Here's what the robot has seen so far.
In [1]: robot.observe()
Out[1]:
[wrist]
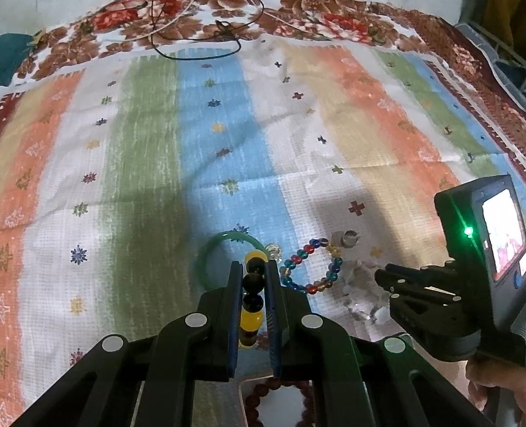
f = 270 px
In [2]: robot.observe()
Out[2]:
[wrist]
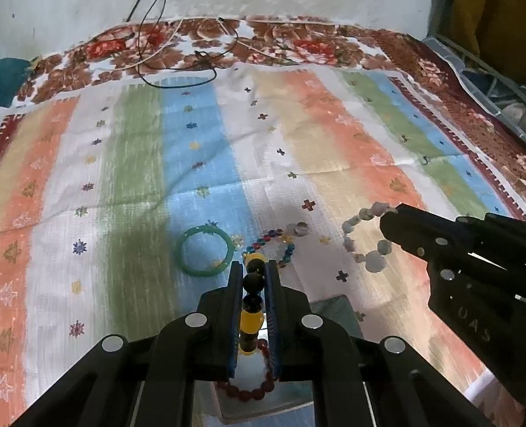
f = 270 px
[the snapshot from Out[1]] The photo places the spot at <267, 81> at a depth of 44.5 cm.
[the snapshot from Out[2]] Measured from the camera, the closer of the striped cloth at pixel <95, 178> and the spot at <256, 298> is the spot at <256, 298>.
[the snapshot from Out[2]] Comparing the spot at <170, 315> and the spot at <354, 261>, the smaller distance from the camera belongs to the spot at <170, 315>.
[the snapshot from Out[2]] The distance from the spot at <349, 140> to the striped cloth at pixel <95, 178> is 47.6 cm.
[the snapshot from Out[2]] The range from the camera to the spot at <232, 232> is 35.4 cm.
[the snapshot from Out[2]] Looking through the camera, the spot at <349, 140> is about 50.6 cm away.
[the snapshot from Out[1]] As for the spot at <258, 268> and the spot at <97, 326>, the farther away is the spot at <97, 326>.
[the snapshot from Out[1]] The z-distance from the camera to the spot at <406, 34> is 66.6 cm.
